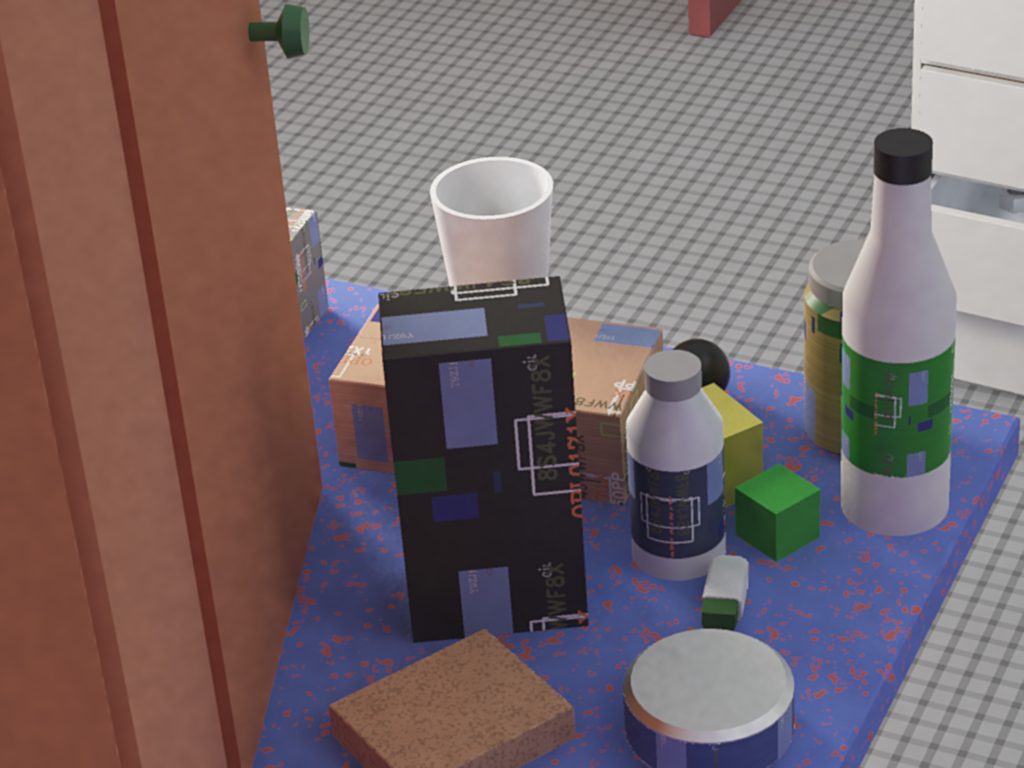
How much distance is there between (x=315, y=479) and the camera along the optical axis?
57.56 inches

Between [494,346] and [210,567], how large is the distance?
181 millimetres

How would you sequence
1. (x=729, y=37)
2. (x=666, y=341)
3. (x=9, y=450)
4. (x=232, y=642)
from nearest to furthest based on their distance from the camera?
(x=9, y=450), (x=232, y=642), (x=666, y=341), (x=729, y=37)

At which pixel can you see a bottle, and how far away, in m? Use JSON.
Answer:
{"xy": [675, 471], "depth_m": 1.357}

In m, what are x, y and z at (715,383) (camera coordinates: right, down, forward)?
(0.120, 0.000, 1.512)

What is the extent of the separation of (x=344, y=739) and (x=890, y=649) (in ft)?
0.945

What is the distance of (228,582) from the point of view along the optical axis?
123.9 cm

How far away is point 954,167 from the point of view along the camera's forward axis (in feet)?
9.681

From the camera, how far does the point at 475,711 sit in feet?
4.222

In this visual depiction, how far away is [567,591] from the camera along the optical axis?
1356mm

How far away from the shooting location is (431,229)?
350.1cm

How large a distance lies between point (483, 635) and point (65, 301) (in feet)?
1.779

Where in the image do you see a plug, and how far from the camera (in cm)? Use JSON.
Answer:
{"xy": [725, 592], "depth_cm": 136.0}

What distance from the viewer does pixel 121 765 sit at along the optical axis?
0.907 meters

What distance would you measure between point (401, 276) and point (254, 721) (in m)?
2.131

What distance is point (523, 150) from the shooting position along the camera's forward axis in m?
3.668

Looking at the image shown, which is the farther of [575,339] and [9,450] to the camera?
[575,339]

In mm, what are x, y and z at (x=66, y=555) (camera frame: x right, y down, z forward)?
(-147, 57, 849)

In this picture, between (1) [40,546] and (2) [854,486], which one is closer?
(1) [40,546]
